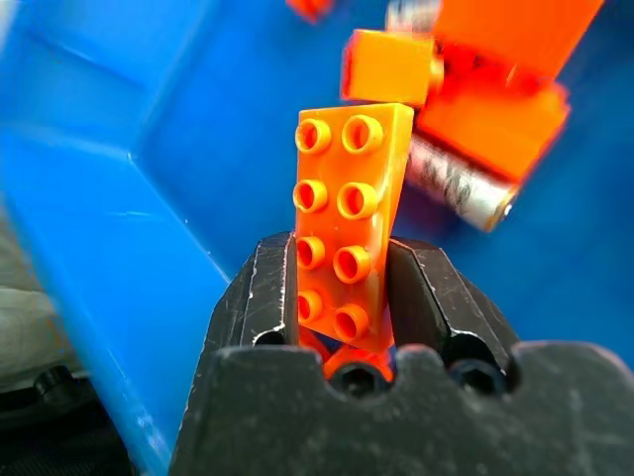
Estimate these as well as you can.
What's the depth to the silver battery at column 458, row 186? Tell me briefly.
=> Roughly 99 mm from the viewpoint.
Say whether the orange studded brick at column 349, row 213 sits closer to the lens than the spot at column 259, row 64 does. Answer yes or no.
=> Yes.
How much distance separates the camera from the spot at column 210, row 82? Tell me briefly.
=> 190 mm or so.
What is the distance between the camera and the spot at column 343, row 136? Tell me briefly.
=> Maybe 99 mm.
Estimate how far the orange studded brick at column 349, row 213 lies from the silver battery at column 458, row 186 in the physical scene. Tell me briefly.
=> Roughly 28 mm.
